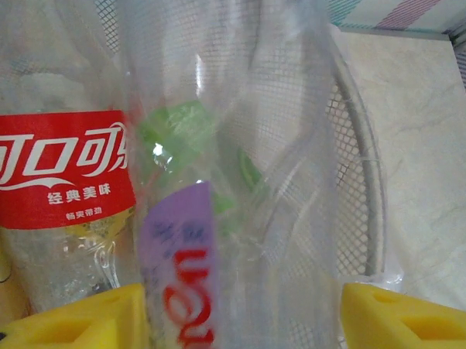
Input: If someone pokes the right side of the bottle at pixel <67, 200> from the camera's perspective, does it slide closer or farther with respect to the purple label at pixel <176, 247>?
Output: farther
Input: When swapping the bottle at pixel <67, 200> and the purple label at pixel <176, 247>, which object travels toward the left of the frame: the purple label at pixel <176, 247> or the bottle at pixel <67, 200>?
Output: the purple label
